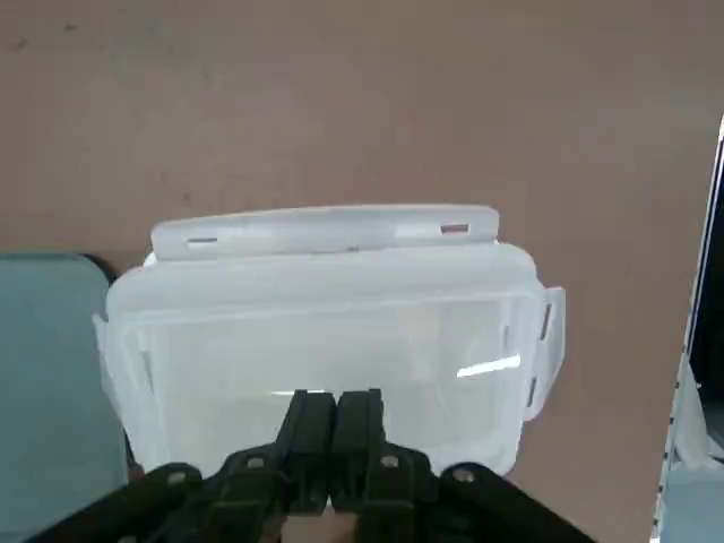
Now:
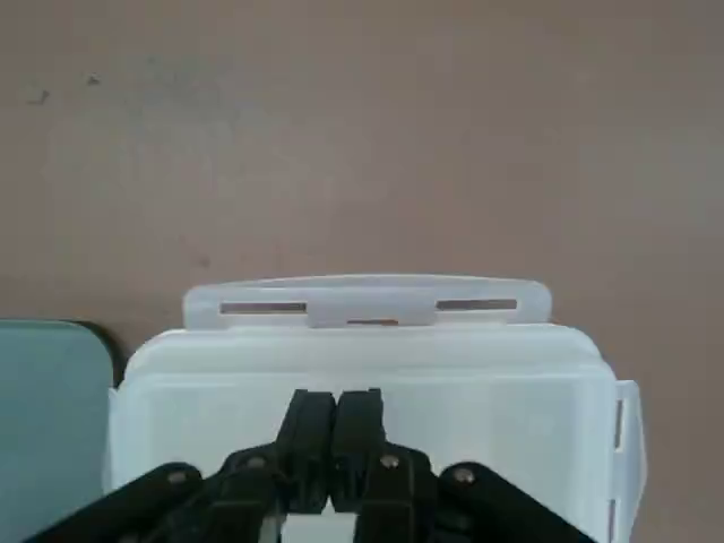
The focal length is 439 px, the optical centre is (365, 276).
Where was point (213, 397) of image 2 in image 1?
[207, 294]
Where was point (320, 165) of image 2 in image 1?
[286, 110]
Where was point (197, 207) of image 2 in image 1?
[177, 148]
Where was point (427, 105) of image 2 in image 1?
[379, 55]
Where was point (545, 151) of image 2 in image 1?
[483, 96]
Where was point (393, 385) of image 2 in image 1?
[350, 281]
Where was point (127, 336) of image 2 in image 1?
[120, 265]
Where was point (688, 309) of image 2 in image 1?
[602, 233]
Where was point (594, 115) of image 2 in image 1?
[525, 64]
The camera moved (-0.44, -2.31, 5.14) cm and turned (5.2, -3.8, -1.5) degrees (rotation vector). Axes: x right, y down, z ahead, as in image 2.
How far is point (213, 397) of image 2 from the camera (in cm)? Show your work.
Same point in image 1: (207, 294)
Lens distortion: small
Corrected for the turn = (207, 294) rotated by (-5.2, 3.8, 1.5) degrees = (237, 330)
Disparity in y = 330 - 397 = -67 px
Pixels from centre = 330 - 276 = 54 px
Depth = (focal length · move down - pixels from centre · move ahead) / disparity = (439 · (-2.31) - 54 · 5.14) / (-67) = (-1014.09 - 277.56) / (-67) = -1291.65 / (-67) = 19.3 cm
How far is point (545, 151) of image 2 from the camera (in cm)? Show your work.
Same point in image 1: (483, 96)
Lens distortion: small
Corrected for the turn = (483, 96) rotated by (-5.2, 3.8, 1.5) degrees = (515, 141)
Disparity in x = 515 - 545 = -30 px
Pixels from centre = 515 - 365 = 150 px
Depth = (focal length · move right - pixels from centre · move ahead) / disparity = (439 · (-0.44) - 150 · 5.14) / (-30) = (-193.16 - 771) / (-30) = -964.16 / (-30) = 32.1 cm
